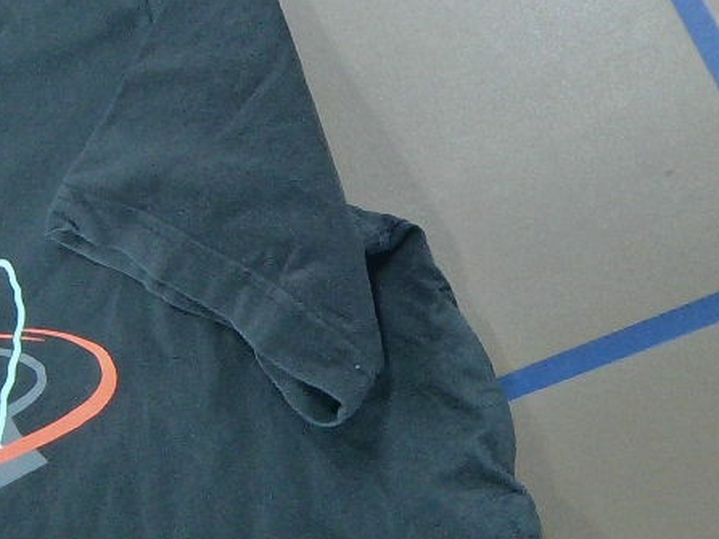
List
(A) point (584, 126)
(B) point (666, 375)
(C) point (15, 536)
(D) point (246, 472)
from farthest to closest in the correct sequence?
1. (C) point (15, 536)
2. (D) point (246, 472)
3. (A) point (584, 126)
4. (B) point (666, 375)

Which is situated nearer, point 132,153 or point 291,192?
point 291,192

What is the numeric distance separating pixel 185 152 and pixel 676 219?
0.661 ft

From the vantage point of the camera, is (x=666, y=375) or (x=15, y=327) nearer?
(x=666, y=375)

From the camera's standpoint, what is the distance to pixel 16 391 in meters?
0.36

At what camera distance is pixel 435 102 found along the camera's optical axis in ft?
1.02

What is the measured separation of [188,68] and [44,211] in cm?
10.4

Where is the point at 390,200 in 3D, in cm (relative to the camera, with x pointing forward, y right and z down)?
(31.2, 1.3, -2.9)

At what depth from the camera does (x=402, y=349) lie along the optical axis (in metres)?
0.30

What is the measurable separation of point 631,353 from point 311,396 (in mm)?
120

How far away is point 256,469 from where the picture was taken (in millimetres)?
312

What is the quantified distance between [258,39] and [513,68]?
0.372 ft

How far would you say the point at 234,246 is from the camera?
30.8 cm

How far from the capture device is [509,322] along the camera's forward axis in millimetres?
290

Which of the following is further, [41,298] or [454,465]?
[41,298]

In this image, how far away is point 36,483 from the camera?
0.35 meters

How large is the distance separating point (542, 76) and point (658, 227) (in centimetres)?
7.6

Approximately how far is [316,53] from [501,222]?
0.12m

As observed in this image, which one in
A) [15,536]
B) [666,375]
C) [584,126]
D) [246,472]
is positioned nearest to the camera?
[666,375]

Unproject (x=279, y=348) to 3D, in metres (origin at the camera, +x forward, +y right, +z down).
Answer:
(0.289, -0.031, 0.031)

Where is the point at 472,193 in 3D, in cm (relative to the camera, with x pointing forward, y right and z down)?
(30.2, 4.6, -3.1)

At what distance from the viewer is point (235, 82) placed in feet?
1.07

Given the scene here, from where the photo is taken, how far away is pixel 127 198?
1.085 feet
